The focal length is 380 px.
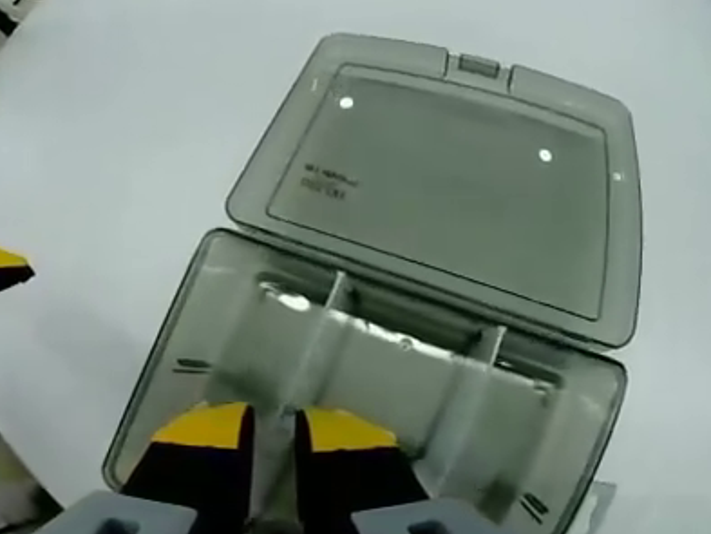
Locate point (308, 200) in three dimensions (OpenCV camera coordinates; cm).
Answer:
(-1.8, -2.7, 15.0)

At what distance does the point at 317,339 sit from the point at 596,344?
112 mm

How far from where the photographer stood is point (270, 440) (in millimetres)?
152

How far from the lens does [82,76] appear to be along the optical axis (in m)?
0.252

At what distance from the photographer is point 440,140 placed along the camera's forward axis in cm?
15.6

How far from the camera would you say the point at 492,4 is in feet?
0.673

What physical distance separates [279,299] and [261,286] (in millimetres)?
11

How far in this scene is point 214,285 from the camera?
0.459ft

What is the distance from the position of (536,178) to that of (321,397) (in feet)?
0.420

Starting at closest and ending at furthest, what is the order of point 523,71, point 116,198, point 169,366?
point 169,366, point 523,71, point 116,198

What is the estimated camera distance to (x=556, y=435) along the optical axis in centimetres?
13.7

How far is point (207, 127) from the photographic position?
0.675ft

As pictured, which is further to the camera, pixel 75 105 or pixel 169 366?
pixel 75 105

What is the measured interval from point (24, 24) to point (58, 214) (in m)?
0.503

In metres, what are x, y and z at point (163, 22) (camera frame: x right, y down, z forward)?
(-0.156, -0.212, 0.251)

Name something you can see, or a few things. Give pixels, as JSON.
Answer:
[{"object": "long clear divider", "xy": [306, 337]}]

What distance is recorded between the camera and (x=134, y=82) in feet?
0.763

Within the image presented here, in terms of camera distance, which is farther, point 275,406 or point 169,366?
point 275,406
